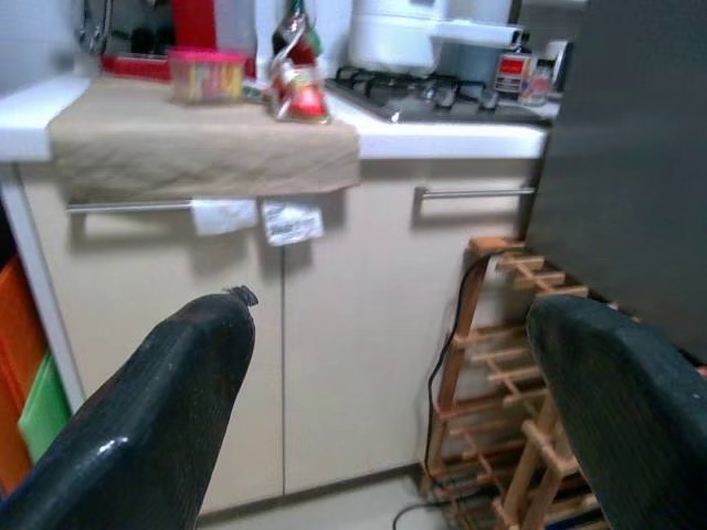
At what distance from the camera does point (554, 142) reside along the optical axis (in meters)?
0.61

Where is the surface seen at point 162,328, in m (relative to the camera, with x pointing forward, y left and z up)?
(0.076, 0.033, -0.011)

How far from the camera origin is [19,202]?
493mm

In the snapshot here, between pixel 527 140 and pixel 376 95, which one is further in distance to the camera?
pixel 376 95

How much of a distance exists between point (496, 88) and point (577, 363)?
94.1 centimetres

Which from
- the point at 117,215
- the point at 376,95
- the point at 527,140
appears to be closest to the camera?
the point at 117,215

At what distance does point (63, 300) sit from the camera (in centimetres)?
56.2

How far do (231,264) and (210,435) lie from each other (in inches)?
21.51

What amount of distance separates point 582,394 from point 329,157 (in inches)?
19.65

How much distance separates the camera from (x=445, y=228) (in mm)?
681

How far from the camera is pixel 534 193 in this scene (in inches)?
26.92

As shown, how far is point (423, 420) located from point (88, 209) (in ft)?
2.32

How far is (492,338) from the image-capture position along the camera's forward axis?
76.8 centimetres

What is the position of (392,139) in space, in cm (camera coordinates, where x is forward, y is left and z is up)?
(58.1, -4.6, 16.2)

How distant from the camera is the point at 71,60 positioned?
2.997 feet

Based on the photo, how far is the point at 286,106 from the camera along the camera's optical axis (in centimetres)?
54.7

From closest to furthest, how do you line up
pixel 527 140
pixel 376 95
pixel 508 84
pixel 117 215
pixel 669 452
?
pixel 669 452 → pixel 117 215 → pixel 527 140 → pixel 376 95 → pixel 508 84

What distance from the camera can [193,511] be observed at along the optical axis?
7.4 centimetres

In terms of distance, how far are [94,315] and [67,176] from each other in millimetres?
196

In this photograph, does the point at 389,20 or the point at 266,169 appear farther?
the point at 389,20

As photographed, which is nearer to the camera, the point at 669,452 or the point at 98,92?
the point at 669,452

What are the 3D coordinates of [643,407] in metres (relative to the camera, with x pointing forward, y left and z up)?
(0.065, -0.042, -0.021)

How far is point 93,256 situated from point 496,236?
0.57 metres
